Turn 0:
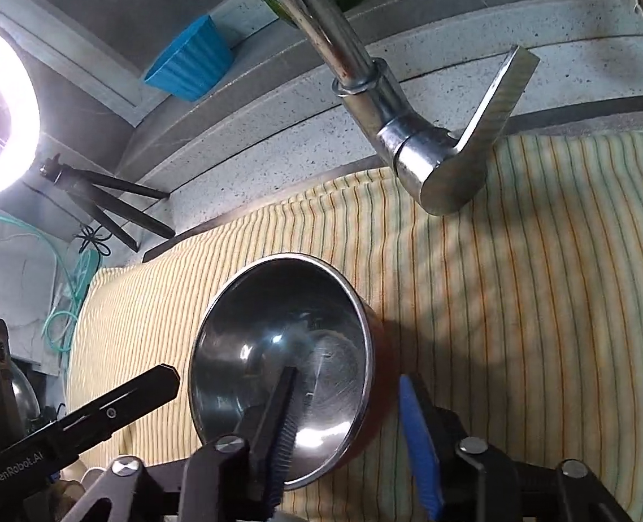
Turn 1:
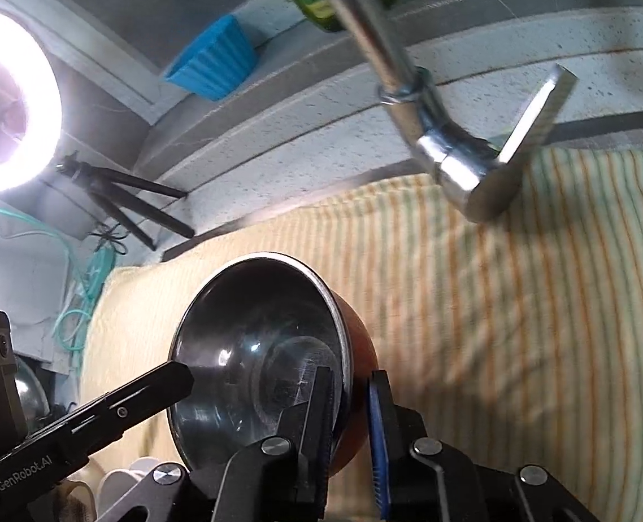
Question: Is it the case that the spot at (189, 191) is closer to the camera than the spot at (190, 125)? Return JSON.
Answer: {"value": false}

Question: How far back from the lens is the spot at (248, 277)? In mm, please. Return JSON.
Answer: {"value_mm": 165}

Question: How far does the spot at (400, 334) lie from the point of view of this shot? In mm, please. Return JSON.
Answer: {"value_mm": 191}

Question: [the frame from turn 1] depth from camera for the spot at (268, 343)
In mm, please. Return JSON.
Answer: {"value_mm": 176}

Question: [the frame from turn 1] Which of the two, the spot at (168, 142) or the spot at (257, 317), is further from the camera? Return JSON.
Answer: {"value": "spot at (168, 142)"}

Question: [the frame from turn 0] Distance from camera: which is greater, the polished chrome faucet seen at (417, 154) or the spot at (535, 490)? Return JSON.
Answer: {"value": "polished chrome faucet seen at (417, 154)"}

